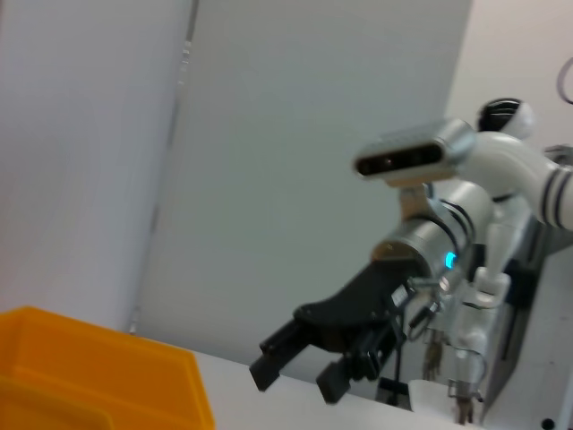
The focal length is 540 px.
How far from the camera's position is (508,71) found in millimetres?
2468

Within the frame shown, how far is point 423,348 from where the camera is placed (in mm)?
2680

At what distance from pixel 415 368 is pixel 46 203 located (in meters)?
2.41

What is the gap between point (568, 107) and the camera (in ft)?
7.98

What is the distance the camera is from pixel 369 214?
0.81 m

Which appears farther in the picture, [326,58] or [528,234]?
[528,234]

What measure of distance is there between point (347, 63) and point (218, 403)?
1.648 ft

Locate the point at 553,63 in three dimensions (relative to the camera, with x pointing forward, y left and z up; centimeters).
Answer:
(242.5, -120.3, 67.9)

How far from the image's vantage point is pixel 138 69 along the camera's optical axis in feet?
2.37

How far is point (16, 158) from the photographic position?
530 millimetres

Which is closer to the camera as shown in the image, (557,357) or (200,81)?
(200,81)

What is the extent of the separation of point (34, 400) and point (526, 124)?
1953 mm

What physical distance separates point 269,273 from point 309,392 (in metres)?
0.19

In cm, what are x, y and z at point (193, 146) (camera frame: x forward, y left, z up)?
(85.5, 13.5, 11.1)

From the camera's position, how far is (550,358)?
190.6cm

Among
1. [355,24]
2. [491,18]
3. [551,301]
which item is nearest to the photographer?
[355,24]

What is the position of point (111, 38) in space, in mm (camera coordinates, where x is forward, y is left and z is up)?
(645, 198, 210)

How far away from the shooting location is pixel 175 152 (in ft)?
2.83

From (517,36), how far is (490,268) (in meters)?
1.23

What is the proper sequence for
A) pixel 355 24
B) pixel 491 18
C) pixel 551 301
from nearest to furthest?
1. pixel 355 24
2. pixel 551 301
3. pixel 491 18

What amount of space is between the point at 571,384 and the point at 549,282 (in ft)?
1.20

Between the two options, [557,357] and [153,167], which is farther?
[557,357]

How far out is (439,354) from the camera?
2.39 meters
